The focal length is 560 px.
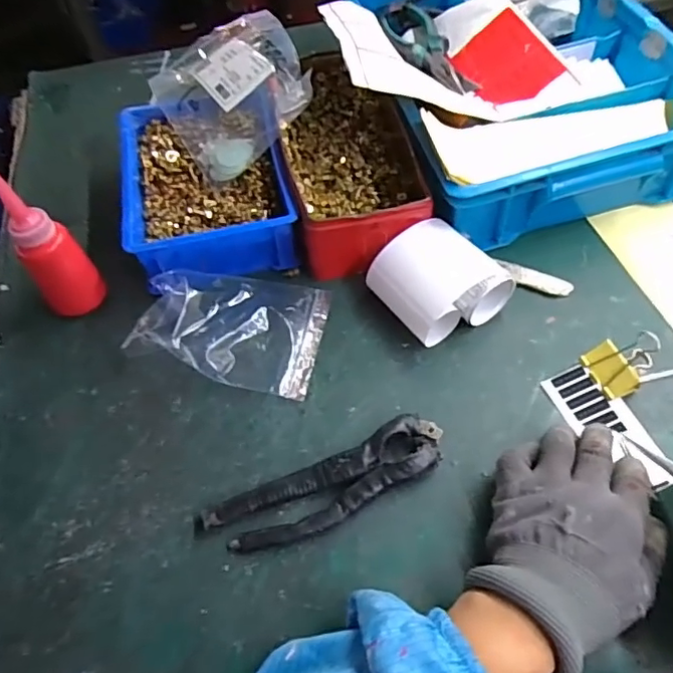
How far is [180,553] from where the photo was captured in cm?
38.4

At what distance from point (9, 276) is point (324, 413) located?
13.03 inches

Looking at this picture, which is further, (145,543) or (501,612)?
(145,543)

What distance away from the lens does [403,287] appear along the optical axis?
1.493ft

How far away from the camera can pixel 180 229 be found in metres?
0.49

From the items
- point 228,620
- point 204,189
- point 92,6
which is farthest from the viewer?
point 92,6

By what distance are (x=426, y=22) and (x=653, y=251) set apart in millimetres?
341

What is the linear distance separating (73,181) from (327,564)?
470 mm

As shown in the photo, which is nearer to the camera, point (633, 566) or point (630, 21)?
point (633, 566)

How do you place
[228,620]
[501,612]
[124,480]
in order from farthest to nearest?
[124,480] → [228,620] → [501,612]

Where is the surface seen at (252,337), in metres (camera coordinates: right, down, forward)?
(-0.070, 0.000, 0.469)

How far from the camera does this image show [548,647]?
0.30 m

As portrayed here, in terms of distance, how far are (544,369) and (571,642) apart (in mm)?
208

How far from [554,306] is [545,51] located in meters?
0.26

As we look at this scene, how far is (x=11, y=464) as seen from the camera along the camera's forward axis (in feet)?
1.38

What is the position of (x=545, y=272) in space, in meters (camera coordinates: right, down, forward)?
(0.185, -0.056, 0.499)

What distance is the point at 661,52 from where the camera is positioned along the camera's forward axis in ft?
1.79

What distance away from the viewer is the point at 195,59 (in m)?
0.57

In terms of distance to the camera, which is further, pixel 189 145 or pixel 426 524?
pixel 189 145

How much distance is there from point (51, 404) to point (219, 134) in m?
0.29

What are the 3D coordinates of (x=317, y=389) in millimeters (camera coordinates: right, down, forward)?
(-15, 42, 450)

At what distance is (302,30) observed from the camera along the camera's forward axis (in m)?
0.71

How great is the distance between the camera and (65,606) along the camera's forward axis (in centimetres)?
36.9
